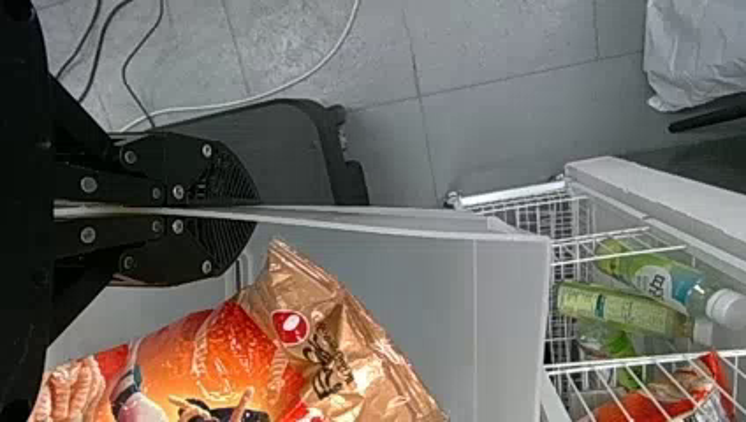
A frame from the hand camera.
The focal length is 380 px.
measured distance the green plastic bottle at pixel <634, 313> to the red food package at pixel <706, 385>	25 cm
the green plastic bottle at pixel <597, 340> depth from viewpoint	56 cm
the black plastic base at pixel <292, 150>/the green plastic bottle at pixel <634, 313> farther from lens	The black plastic base
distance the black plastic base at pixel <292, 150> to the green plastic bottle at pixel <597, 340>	55 cm
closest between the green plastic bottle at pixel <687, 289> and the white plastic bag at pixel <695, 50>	The green plastic bottle
